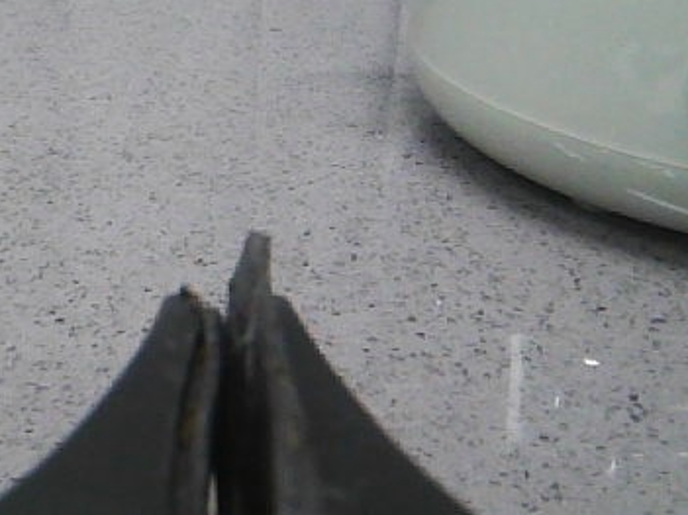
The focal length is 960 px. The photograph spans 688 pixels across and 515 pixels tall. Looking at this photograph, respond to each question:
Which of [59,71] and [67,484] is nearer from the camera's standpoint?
[67,484]

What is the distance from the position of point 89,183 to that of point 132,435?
270 millimetres

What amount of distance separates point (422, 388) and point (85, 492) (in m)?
0.19

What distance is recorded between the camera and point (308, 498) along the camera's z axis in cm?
7.6

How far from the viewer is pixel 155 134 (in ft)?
1.26

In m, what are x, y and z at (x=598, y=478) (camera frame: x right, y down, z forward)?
(0.057, 0.049, 0.236)

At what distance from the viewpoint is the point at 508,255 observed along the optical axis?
0.32 meters

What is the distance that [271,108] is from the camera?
41.8 cm

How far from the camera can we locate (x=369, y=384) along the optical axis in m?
0.26

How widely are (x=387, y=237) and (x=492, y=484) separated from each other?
0.372 feet

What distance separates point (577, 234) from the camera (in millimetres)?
340

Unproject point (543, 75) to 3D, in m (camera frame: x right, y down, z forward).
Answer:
(0.065, -0.060, 0.318)

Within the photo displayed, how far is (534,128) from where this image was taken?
326 millimetres

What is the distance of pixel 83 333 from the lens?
26.2cm

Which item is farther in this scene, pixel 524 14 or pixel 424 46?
pixel 424 46

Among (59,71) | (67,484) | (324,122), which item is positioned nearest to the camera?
(67,484)

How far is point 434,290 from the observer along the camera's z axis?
299 mm

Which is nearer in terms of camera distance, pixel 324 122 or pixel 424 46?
pixel 424 46

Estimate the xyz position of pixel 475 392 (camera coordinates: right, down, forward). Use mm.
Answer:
(33, 34, 258)

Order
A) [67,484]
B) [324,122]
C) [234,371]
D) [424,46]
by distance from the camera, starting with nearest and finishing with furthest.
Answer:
[67,484] < [234,371] < [424,46] < [324,122]

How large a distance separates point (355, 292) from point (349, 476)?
0.703ft

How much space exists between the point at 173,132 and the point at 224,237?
89 mm

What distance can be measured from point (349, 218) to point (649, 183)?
0.10 meters
